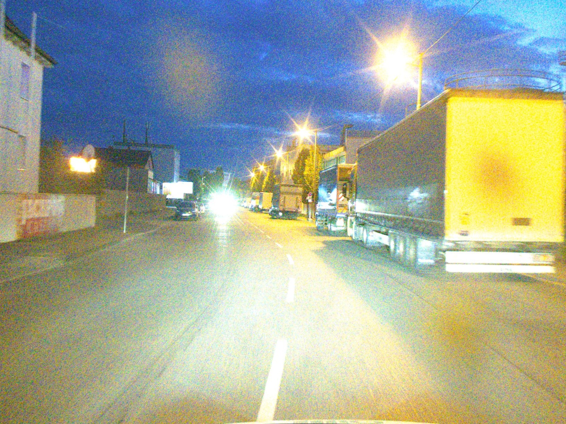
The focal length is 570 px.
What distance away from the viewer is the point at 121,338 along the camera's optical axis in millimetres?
6705

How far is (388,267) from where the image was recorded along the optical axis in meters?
14.8

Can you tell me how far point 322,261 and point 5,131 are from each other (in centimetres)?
1491

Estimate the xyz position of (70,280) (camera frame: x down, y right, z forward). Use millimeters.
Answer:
(1308, -4258, 11682)

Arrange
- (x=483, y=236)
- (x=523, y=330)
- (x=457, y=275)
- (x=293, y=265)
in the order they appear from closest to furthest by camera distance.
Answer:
(x=523, y=330) → (x=483, y=236) → (x=457, y=275) → (x=293, y=265)

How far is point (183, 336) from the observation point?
683cm

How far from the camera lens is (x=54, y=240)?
20.6 m

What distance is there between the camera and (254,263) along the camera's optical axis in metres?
15.2

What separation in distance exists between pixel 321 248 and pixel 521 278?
913 centimetres

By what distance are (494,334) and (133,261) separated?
1090 centimetres

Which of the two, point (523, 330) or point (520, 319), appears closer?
point (523, 330)

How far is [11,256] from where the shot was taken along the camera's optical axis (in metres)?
14.8

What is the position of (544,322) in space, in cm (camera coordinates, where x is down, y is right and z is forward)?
(146, 360, 773)

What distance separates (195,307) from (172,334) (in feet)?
6.49

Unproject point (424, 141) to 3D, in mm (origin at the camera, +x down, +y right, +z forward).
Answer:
(-1663, 3524, 14039)

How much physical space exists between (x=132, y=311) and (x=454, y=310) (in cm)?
481

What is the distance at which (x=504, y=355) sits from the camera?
593 centimetres

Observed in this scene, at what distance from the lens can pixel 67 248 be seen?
57.8 ft

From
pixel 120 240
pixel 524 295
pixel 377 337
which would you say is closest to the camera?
pixel 377 337

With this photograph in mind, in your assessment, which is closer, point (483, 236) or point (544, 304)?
point (544, 304)

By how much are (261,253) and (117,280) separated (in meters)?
7.03

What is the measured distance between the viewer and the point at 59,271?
44.4 ft

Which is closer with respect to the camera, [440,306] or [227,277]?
[440,306]
